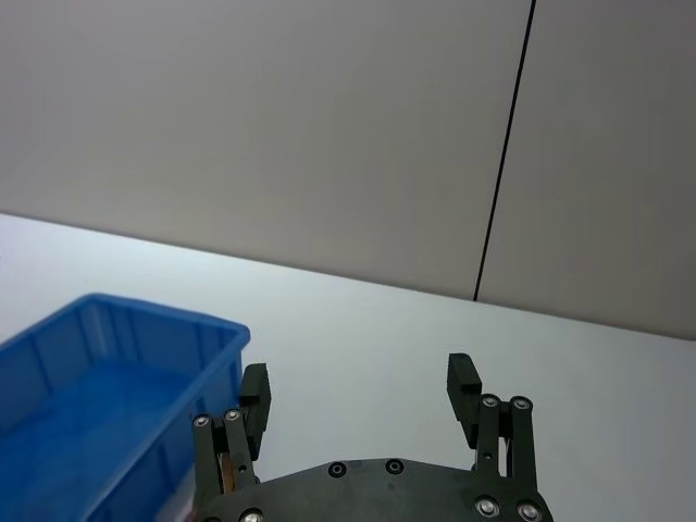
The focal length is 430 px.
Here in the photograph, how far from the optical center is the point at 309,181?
56.9 cm

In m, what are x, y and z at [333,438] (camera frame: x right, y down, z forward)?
(-0.011, 0.149, 0.358)

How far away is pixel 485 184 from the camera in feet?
1.641

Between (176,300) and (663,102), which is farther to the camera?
(176,300)

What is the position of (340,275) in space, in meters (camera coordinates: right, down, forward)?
(-0.008, 0.020, 0.616)

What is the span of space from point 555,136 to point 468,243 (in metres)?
0.155

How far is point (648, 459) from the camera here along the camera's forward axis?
1.127ft

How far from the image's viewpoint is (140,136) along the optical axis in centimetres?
61.3

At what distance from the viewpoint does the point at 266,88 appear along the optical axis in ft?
1.761

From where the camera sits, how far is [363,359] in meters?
0.450

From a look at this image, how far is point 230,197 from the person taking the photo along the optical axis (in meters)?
0.614

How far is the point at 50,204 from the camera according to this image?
724 mm

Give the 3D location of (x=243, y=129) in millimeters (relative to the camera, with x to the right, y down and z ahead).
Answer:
(-137, -174, 566)

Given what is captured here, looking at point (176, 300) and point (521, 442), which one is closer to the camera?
point (521, 442)

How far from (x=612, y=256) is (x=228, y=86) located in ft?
1.670

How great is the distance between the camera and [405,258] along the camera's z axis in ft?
1.881

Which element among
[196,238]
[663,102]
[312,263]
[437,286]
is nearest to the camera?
[663,102]

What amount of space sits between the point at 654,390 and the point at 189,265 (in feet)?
1.884

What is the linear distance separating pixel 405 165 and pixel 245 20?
10.24 inches

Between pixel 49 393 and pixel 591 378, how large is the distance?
50.8 centimetres

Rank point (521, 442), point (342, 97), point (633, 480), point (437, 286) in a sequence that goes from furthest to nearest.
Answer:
point (437, 286), point (342, 97), point (633, 480), point (521, 442)

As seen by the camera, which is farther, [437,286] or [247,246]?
[247,246]

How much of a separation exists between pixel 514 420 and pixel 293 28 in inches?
19.70
